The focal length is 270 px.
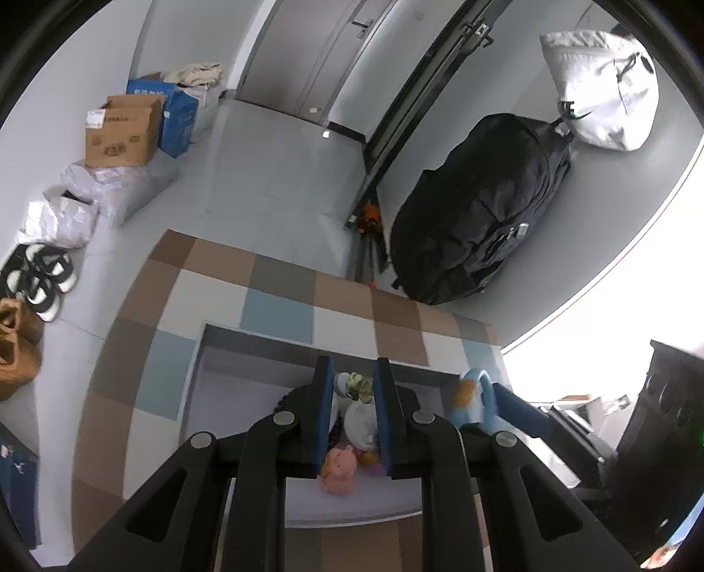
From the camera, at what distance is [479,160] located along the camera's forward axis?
1.366 ft

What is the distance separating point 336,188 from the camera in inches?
52.97

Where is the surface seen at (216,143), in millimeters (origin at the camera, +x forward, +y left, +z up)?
(1135, 712, 830)

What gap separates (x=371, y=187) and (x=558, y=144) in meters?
0.731

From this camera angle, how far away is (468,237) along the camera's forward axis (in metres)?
0.439

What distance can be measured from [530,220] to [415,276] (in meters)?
0.262

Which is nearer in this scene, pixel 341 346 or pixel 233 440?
pixel 233 440

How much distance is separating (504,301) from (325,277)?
1.270 ft

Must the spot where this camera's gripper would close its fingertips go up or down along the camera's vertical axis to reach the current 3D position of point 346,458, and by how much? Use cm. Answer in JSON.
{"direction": "down", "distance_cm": 6.8}

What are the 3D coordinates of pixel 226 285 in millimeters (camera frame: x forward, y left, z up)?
(217, 107, 13)

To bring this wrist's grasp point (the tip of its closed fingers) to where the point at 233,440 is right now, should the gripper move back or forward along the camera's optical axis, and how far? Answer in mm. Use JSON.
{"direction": "back", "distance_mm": 58}

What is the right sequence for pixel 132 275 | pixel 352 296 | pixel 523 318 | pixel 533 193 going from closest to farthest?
1. pixel 352 296
2. pixel 533 193
3. pixel 523 318
4. pixel 132 275

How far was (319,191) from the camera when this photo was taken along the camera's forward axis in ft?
4.096

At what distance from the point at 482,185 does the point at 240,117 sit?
183.1cm

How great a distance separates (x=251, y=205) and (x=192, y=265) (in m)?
0.860

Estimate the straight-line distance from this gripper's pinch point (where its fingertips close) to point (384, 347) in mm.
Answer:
134

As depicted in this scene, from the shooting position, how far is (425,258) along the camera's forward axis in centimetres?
51.6

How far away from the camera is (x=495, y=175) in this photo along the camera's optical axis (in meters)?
0.378

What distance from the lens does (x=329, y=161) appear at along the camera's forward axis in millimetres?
1553

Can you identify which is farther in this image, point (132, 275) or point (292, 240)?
point (292, 240)

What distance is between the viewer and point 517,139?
0.346 metres

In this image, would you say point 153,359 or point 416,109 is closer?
point 153,359

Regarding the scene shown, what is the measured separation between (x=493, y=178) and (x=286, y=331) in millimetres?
406

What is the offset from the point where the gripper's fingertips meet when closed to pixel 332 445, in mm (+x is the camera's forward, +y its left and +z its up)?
(38, 12, -65)

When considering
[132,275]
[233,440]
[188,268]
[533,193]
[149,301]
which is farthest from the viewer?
[132,275]

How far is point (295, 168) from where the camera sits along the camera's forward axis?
1300 mm

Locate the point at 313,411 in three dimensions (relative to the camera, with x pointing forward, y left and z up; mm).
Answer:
(83, 12, -36)
